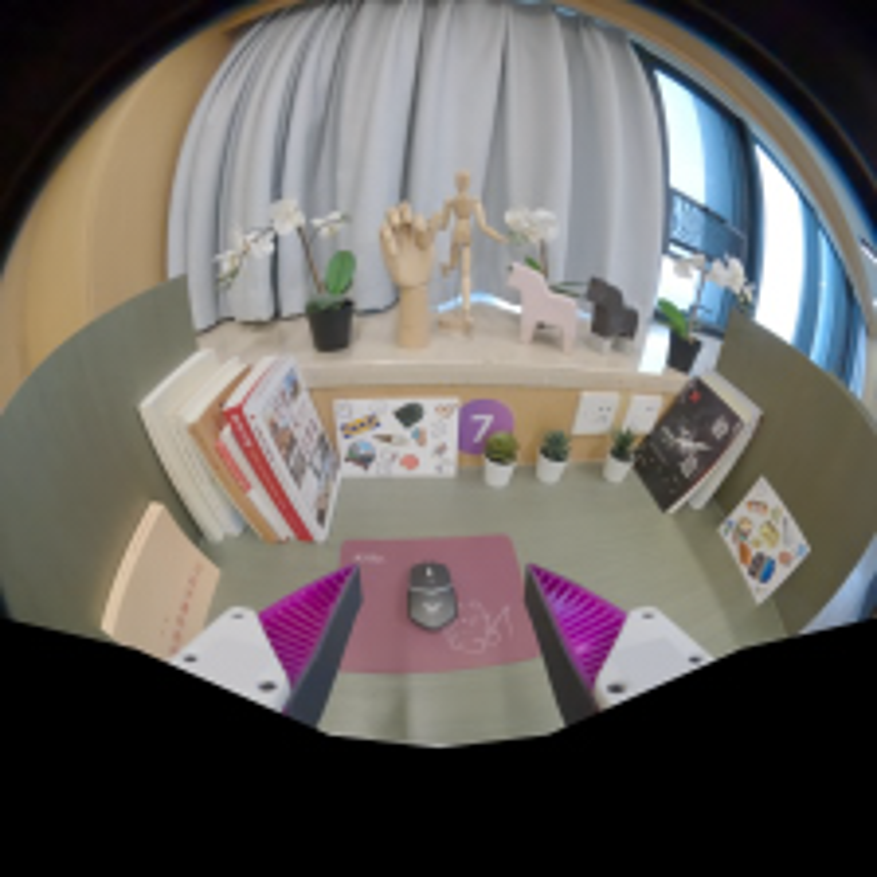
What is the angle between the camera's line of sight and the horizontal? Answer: 36°
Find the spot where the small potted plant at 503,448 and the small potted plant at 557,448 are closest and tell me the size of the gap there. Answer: 4.4 cm
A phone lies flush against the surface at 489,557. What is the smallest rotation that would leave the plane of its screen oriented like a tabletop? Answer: 0°
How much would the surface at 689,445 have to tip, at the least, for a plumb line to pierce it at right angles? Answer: 64°
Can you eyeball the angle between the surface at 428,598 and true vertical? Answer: 79°
